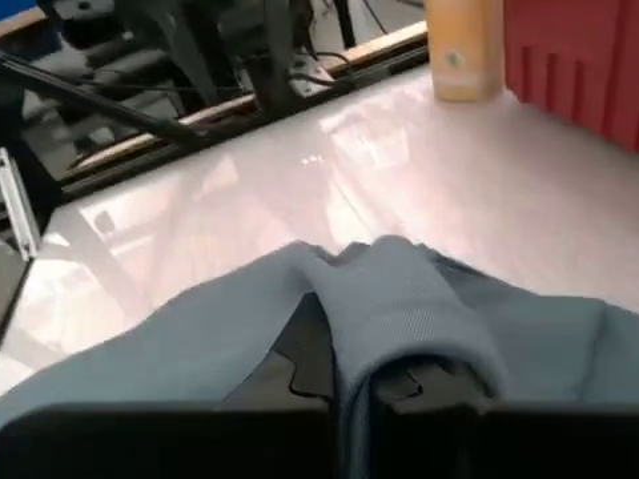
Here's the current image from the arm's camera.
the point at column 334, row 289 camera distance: 0.101 m
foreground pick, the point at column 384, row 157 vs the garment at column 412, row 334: The garment at column 412, row 334
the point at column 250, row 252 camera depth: 0.415 m
